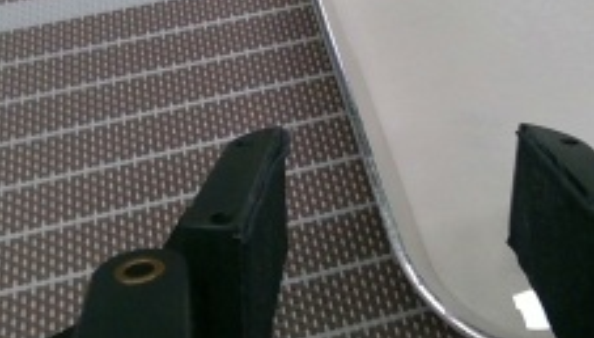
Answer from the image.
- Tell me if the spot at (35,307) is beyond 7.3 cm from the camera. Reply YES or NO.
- YES
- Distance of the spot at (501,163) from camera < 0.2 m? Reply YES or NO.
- YES
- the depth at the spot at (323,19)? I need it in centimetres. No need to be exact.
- Approx. 13 cm
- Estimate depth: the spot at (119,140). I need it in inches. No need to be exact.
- Approx. 6 in
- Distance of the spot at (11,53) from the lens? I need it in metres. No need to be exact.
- Approx. 0.16 m
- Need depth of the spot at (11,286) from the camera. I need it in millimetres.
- Approx. 129 mm
